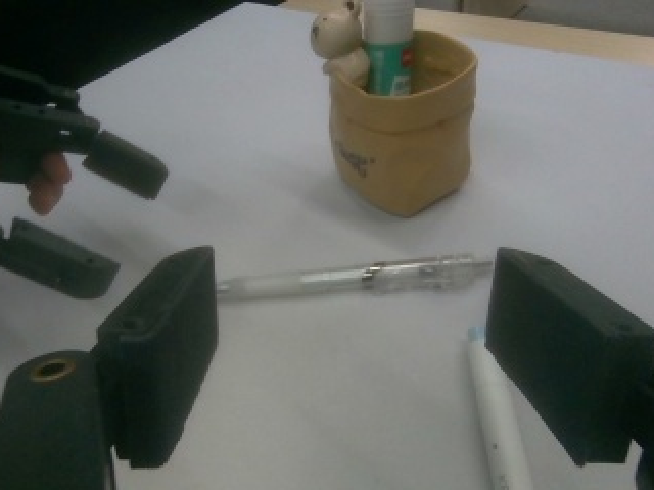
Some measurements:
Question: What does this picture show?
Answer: Dark gripper jaws are held over a white tabletop with a clear pen, a white pen and a tan holder on it.

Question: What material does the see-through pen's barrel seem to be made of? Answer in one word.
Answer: Plastic

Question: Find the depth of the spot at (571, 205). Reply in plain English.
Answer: I'd estimate 24.9 cm.

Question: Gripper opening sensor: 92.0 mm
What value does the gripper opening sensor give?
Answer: 92.0 mm

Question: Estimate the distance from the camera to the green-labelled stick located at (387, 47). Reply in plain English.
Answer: Around 23.1 cm.

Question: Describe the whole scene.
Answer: A white surface holds a clear pen lying crosswise, a white pen with a light blue end, and a tan pot with a small animal figure on its rim. A white and green tube stands in the pot. Dark gripper jaws frame the foreground, and another dark gripper with a fingertip showing is at the left.

